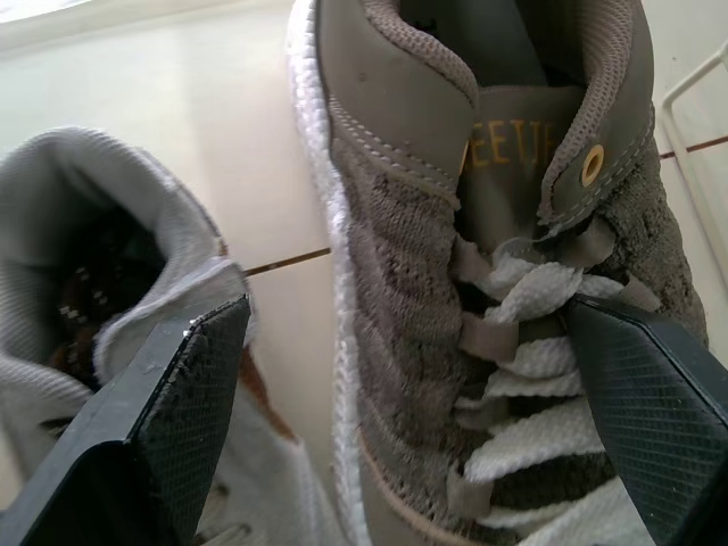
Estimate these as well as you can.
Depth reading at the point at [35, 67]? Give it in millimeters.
about 153 millimeters
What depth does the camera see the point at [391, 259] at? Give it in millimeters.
about 92 millimeters
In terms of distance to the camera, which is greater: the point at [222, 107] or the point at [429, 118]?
the point at [222, 107]
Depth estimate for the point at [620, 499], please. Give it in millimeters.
about 83 millimeters
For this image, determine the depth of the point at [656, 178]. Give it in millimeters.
about 98 millimeters
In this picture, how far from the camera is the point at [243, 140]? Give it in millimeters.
about 154 millimeters
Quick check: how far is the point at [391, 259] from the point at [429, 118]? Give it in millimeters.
about 28 millimeters
